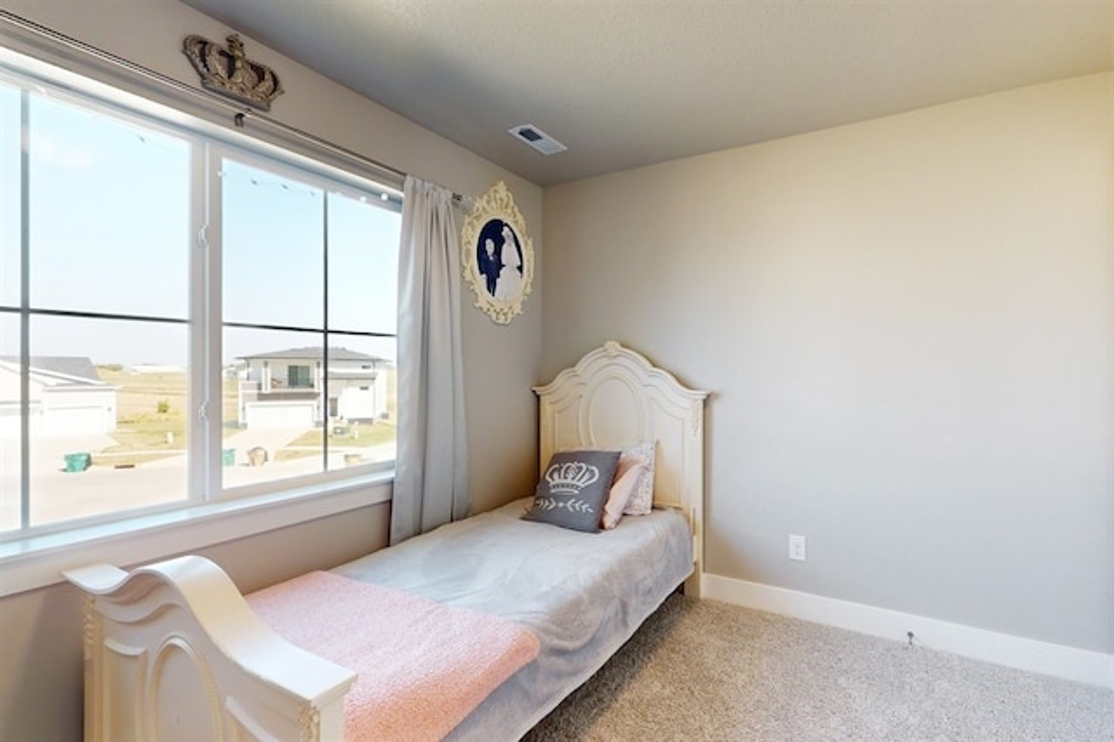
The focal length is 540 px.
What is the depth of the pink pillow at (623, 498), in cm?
259.4
